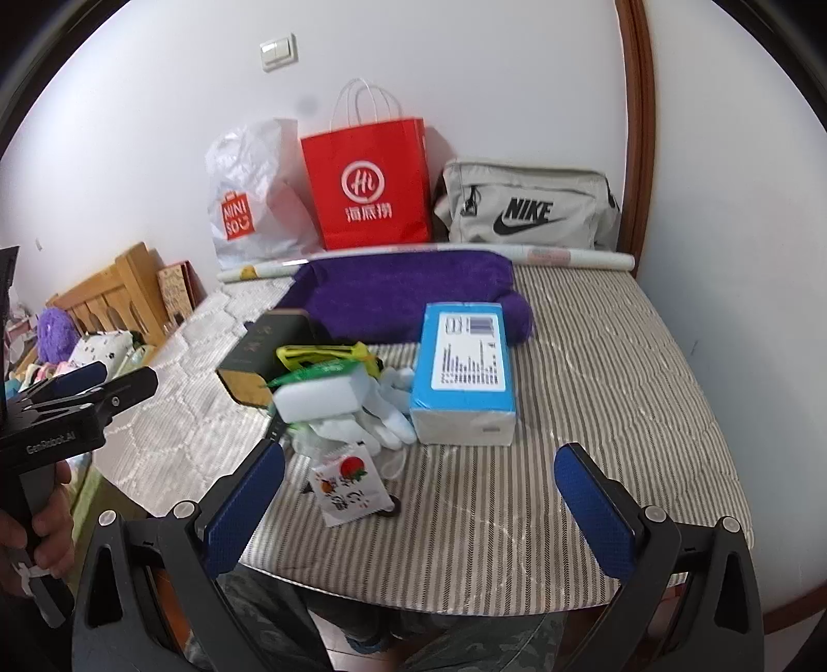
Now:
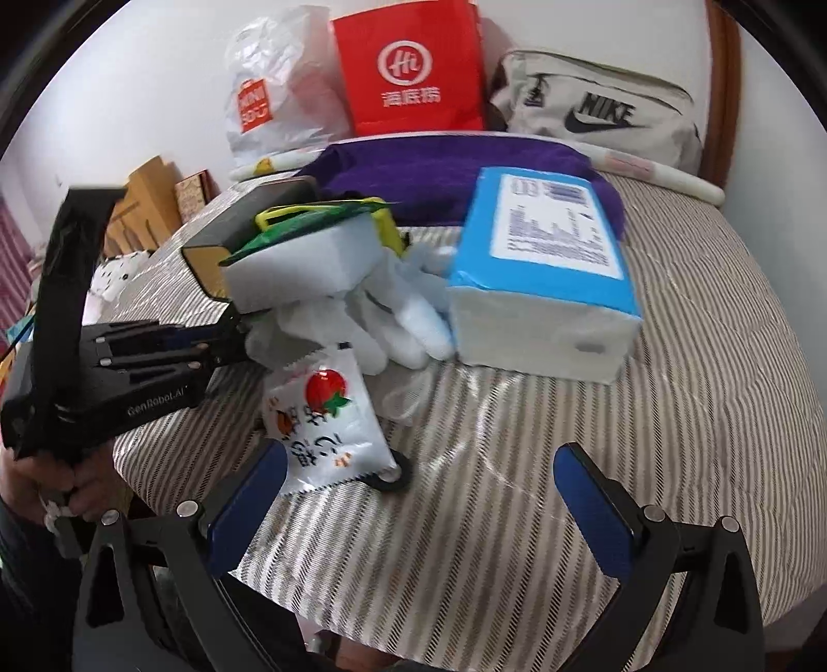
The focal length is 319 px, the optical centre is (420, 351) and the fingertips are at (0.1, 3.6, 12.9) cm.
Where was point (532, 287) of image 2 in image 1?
[453, 405]
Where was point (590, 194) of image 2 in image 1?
[498, 321]
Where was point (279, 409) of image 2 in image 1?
[323, 479]
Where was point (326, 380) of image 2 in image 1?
[352, 462]
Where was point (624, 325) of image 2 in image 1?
[507, 417]
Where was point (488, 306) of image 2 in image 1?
[431, 415]
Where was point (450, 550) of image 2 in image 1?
[426, 546]
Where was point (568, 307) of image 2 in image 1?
[474, 413]
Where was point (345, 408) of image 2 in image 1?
[365, 476]
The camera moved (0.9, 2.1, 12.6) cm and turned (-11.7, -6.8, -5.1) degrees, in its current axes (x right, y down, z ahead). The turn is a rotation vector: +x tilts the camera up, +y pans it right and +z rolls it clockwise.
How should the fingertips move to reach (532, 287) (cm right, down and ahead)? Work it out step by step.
Match in image 1: (453, 405)
Lens distortion: too large to triangulate
Depth ≈ 11.9 cm
Right of the camera ≈ 4.4 cm
Down from the camera ≈ -2.6 cm
From the fingertips = (right, down, depth) − fingertips = (4.4, -2.6, 11.9) − (0.1, 3.6, 12.9) = (4.3, -6.2, -1.0) cm
Is that point where the fingertips would close? no
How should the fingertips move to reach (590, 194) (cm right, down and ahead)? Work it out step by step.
Match in image 1: (498, 321)
Lens distortion: too large to triangulate
Depth ≈ 17.2 cm
Right of the camera ≈ 11.4 cm
Down from the camera ≈ -10.5 cm
From the fingertips = (right, down, depth) − fingertips = (11.4, -10.5, 17.2) − (0.1, 3.6, 12.9) = (11.3, -14.1, 4.3) cm
Is that point where the fingertips would close? no
